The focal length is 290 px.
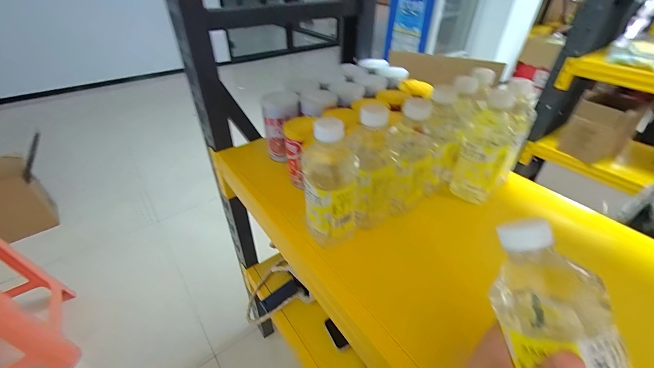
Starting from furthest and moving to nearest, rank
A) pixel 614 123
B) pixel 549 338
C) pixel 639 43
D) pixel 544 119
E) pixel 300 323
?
pixel 544 119 → pixel 614 123 → pixel 639 43 → pixel 300 323 → pixel 549 338

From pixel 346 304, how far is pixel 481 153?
27.7 cm

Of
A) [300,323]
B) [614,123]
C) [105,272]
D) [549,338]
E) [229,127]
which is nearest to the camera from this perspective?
[549,338]

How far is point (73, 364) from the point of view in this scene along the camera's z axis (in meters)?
0.950

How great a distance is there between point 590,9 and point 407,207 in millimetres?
1172

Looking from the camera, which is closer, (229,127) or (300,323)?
(229,127)

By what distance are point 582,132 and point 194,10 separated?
1365 mm

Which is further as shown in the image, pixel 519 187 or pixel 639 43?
pixel 639 43

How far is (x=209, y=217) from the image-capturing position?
4.959ft

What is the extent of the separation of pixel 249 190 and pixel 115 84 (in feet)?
6.514

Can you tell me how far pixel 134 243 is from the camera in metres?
1.417

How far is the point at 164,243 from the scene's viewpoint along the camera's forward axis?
1.459 meters

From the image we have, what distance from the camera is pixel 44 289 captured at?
1022mm

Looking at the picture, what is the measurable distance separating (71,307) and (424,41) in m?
2.607

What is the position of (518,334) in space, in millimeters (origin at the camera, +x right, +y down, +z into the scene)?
(128, 100, 194)

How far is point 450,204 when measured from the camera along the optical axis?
44.3 cm

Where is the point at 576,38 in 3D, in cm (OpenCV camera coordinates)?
(90.9, -53.1, 104.9)

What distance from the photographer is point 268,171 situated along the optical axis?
2.093 ft

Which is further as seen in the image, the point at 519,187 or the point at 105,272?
the point at 105,272

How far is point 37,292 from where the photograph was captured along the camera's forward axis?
1.025m

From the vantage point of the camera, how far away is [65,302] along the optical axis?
1.039 metres

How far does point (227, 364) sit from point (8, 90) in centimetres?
204.8

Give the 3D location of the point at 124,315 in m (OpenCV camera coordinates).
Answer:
(-0.721, 0.468, 1.050)
